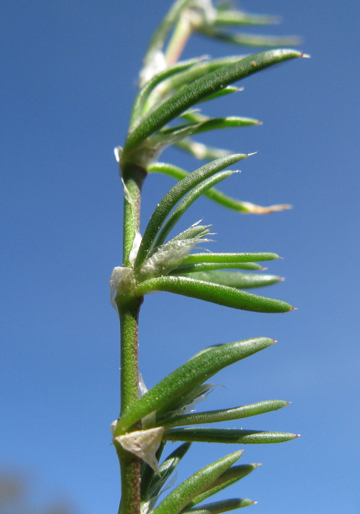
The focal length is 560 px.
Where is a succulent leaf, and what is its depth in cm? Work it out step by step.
Position in the image: (188, 379)
Edge pixels: (114, 431), (265, 337)
Size in the image = √((265 − 114)² + (431 − 337)²) = 178 px
Real size ≈ 1.3 cm
Depth = focal length × real size / size in the image = 560 × 1.3 / 178 = 4.1 cm
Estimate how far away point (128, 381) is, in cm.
4.1
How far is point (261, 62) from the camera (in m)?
0.050
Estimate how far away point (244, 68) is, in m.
0.050
